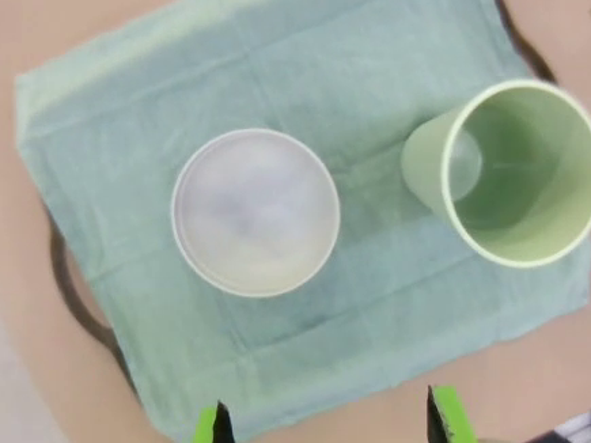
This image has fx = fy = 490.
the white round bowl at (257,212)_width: 4.8 in
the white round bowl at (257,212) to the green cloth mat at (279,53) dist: 4.7 in
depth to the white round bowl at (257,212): 14.2 in
